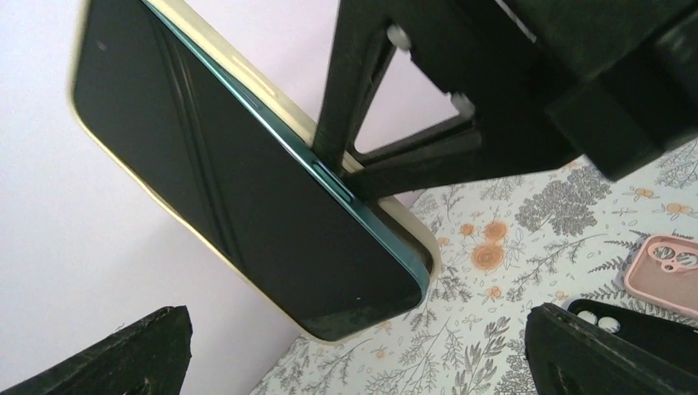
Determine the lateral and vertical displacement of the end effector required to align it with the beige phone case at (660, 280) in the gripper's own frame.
right 289 mm, then down 141 mm
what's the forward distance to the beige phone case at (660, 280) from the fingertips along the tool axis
202 mm
